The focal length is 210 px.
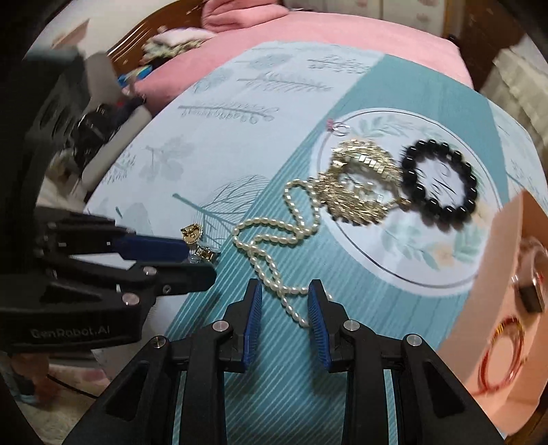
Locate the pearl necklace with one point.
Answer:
(274,239)

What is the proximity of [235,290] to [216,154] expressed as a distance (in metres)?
0.143

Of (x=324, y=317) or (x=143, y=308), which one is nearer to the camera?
(x=143, y=308)

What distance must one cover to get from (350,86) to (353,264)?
0.238m

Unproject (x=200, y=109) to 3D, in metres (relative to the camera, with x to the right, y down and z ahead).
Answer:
(-0.122, -0.187, 0.253)

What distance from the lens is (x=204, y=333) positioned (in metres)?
0.073

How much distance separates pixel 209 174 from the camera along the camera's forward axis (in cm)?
19.3

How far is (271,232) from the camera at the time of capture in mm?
158

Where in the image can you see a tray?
(506, 308)

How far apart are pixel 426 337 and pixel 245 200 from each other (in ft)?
0.585

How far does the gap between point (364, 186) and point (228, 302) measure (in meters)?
0.138

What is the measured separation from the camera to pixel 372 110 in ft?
0.638

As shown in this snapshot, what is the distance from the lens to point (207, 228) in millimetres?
170

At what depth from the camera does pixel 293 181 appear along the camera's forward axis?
16.9cm

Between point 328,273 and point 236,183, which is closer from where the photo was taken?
point 328,273

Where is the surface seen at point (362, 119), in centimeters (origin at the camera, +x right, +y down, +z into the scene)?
(8.6, -12.5, 19.0)

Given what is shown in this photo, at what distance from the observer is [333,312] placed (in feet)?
0.299

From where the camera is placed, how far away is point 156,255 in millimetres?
128
